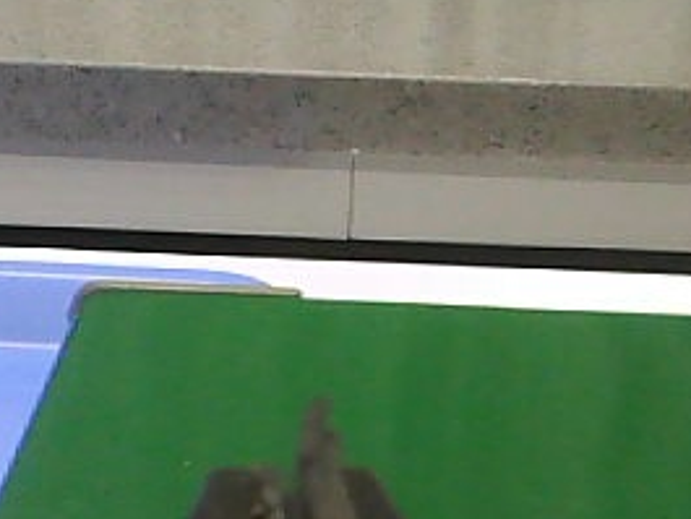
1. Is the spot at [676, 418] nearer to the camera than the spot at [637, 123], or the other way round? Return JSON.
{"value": "spot at [676, 418]"}
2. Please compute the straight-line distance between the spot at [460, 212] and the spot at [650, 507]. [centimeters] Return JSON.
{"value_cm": 29.7}
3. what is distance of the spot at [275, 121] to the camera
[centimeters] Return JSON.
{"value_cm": 60.1}
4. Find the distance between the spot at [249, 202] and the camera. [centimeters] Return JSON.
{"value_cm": 62.8}
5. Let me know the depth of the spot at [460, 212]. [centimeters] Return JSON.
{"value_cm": 62.6}
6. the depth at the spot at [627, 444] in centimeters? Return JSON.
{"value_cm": 37.0}
